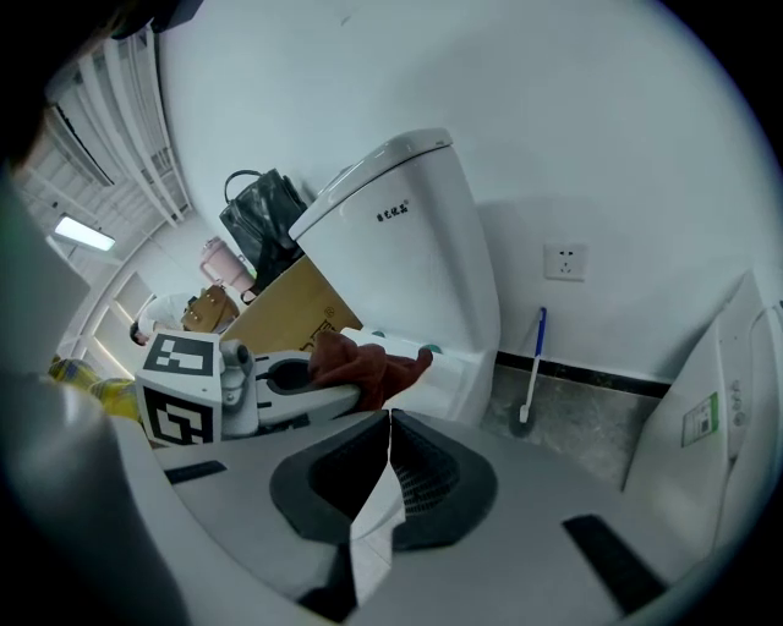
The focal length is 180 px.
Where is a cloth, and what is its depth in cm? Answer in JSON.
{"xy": [361, 368], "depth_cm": 16.8}
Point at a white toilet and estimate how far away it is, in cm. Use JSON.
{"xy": [416, 246], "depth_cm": 20.8}
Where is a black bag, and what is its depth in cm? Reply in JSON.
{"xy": [263, 202], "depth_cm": 42.0}
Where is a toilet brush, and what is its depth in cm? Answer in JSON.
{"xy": [542, 333], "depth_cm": 38.4}
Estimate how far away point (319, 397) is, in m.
0.149
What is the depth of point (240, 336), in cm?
39.7
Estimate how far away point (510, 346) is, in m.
0.537
